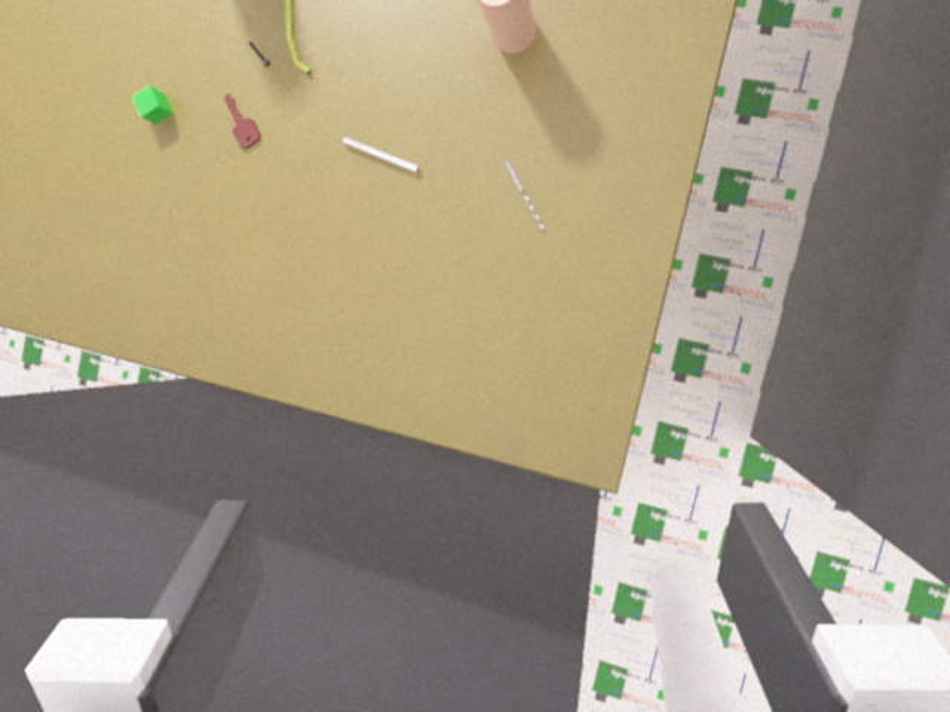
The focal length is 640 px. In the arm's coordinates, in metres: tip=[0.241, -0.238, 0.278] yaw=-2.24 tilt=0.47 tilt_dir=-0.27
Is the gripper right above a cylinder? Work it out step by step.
Cylinder: at (509, 22)
Spot straight below the gripper: (576, 399)
Offset right in the picture ≈ -0.040 m
Offset up in the picture ≈ 0.249 m
Picture right, in the arm's axes = (cos(yaw), sin(yaw)) = (cos(-2.24), sin(-2.24)) = (-0.620, -0.784)
Picture up, in the arm's axes = (-sin(yaw), cos(yaw)) = (0.784, -0.620)
Move = offset right * picture right + offset up * picture up = -0.040 * (-0.620, -0.784) + 0.249 * (0.784, -0.620) = (0.220, -0.123) m
Goal = tip + move = (0.241, -0.238) + (0.220, -0.123) = (0.461, -0.361) m
Distance to move = sqrt(0.220^2 + (-0.123)^2) = 0.252 m
Lined up (within 0.02 m)? 0.252 >= 0.02, so no
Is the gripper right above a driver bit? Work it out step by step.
Driver bit: at (380, 155)
Spot straight below the gripper: (576, 399)
Offset right in the picture ≈ -0.144 m
Offset up in the picture ≈ 0.181 m
Picture right, in the arm's axes = (cos(yaw), sin(yaw)) = (cos(-2.24), sin(-2.24)) = (-0.620, -0.784)
Picture up, in the arm's axes = (-sin(yaw), cos(yaw)) = (0.784, -0.620)
Move = offset right * picture right + offset up * picture up = -0.144 * (-0.620, -0.784) + 0.181 * (0.784, -0.620) = (0.231, 0.001) m
Goal = tip + move = (0.241, -0.238) + (0.231, 0.001) = (0.472, -0.237) m
Distance to move = sqrt(0.231^2 + 0.001^2) = 0.231 m
Lined up (within 0.02 m)? 0.231 >= 0.02, so no
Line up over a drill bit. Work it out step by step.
Drill bit: at (521, 190)
Spot straight below the gripper: (576, 399)
Offset right in the picture ≈ -0.039 m
Offset up in the picture ≈ 0.149 m
Picture right, in the arm's axes = (cos(yaw), sin(yaw)) = (cos(-2.24), sin(-2.24)) = (-0.620, -0.784)
Picture up, in the arm's axes = (-sin(yaw), cos(yaw)) = (0.784, -0.620)
Move = offset right * picture right + offset up * picture up = -0.039 * (-0.620, -0.784) + 0.149 * (0.784, -0.620) = (0.141, -0.062) m
Goal = tip + move = (0.241, -0.238) + (0.141, -0.062) = (0.382, -0.300) m
Distance to move = sqrt(0.141^2 + (-0.062)^2) = 0.154 m
Lined up before moving (within 0.02 m)? 0.154 >= 0.02, so no
